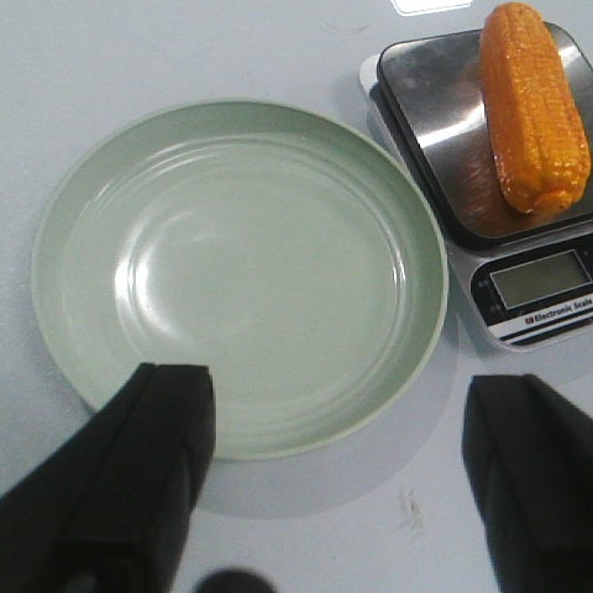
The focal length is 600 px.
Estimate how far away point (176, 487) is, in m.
0.086
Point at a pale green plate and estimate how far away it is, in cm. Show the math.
Pixel: (242, 273)
Endpoints: (54, 200), (429, 351)
Size in pixels = sqrt((429 - 54)^2 + (351 - 200)^2) = 404 px
Actual size ≈ 19.5 cm
Distance = focal length * actual size / size in pixels = 600 * 19.5 / 404 = 29.0 cm
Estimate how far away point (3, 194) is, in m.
0.326
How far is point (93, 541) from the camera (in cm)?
7.1
